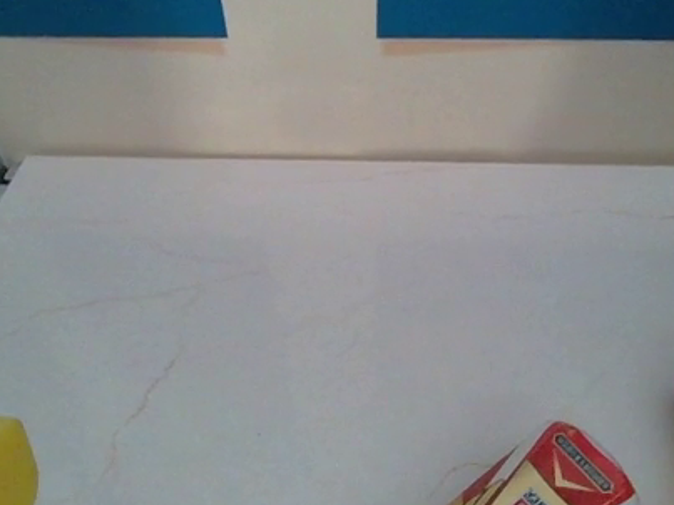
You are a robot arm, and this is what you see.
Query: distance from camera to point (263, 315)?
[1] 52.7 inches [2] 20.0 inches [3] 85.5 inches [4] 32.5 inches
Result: 2
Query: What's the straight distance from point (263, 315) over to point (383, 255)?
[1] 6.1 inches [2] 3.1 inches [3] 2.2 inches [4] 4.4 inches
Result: 4
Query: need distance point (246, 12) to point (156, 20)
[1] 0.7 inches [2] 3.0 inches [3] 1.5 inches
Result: 2
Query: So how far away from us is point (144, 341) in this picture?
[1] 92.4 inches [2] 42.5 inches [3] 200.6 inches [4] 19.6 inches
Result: 4
